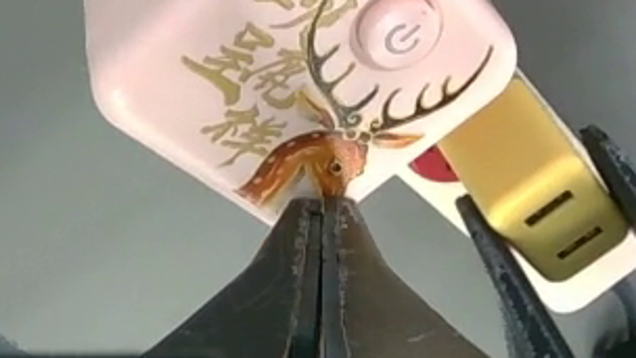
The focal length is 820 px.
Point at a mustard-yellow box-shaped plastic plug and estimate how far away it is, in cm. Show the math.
Pixel: (540, 195)
Edges: (488, 217), (577, 154)
Size in the image = √((577 - 488)² + (217 - 154)²) = 109 px
Physical size ≈ 2.5 cm
Depth = focal length · physical size / size in the image = 820 · 2.5 / 109 = 18.8 cm
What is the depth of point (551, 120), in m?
0.197
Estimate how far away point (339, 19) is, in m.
0.125
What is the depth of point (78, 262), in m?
0.259
